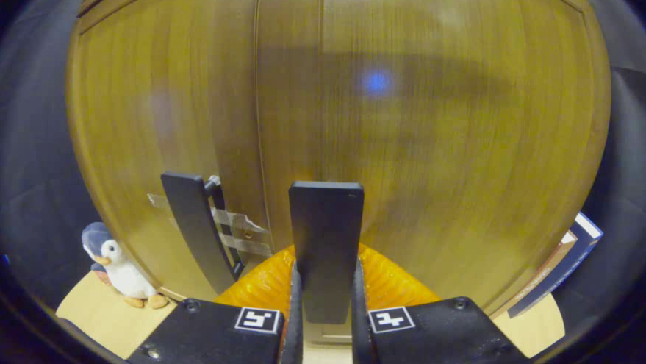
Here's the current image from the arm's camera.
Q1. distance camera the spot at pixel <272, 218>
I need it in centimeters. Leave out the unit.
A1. 15.0

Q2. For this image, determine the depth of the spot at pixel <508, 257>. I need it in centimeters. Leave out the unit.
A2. 15.0

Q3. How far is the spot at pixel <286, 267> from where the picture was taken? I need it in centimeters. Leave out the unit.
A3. 11.7

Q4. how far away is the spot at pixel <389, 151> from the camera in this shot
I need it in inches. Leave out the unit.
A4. 4.6

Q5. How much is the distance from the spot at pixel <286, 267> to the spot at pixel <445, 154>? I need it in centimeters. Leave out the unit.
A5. 10.8

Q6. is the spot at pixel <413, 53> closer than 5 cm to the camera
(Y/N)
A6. N

